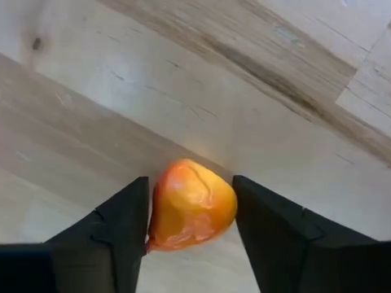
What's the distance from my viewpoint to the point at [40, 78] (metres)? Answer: 0.095 metres.
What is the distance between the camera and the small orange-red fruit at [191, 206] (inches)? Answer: 3.4 inches.
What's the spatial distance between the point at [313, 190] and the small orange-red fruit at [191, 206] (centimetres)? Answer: 6.1 centimetres.
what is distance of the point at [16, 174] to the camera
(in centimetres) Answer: 10.5 centimetres.
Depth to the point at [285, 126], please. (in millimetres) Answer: 109 millimetres.
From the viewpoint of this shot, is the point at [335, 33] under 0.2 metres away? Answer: Yes.
